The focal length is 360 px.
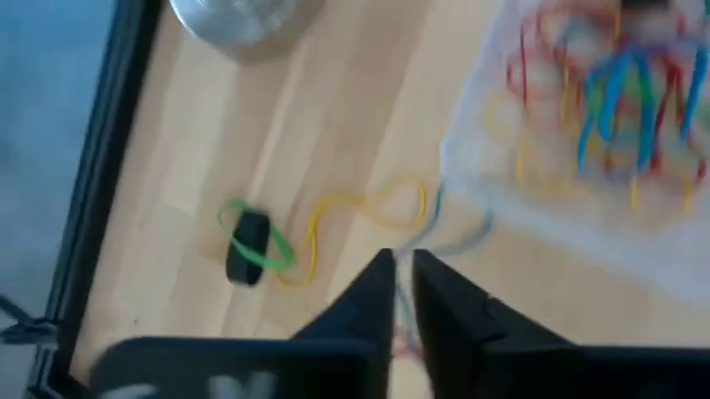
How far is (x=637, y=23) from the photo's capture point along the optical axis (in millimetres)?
207

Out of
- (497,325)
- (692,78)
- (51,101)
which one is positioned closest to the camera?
(497,325)

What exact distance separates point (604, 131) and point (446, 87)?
100 millimetres

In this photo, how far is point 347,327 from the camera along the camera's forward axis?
0.061 meters

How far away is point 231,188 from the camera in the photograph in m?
0.306

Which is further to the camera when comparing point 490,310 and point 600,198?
point 600,198

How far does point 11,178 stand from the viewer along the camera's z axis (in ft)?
1.260

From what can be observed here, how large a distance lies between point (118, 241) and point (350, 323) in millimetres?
372

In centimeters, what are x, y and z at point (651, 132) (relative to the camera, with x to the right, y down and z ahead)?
(16.9, -4.1, 20.5)

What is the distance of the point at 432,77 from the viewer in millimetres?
250

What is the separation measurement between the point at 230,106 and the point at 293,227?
11.8 cm

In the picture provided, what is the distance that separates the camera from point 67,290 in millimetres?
353

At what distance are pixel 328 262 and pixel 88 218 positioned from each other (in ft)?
0.820

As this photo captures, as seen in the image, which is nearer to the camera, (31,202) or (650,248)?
(650,248)

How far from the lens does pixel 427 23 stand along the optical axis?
251 millimetres

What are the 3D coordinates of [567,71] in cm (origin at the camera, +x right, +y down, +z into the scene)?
(12.9, -8.2, 22.0)

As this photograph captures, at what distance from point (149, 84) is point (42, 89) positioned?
0.133m

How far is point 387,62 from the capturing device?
0.261 meters

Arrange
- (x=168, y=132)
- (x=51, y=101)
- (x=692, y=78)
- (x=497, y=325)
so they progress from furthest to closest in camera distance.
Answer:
(x=51, y=101)
(x=168, y=132)
(x=692, y=78)
(x=497, y=325)

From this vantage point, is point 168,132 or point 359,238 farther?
point 168,132

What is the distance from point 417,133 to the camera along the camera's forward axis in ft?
0.835

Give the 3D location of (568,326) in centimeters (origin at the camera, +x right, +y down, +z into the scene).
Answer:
(13.3, 7.8, 22.5)

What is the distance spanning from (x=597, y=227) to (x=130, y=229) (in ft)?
1.275
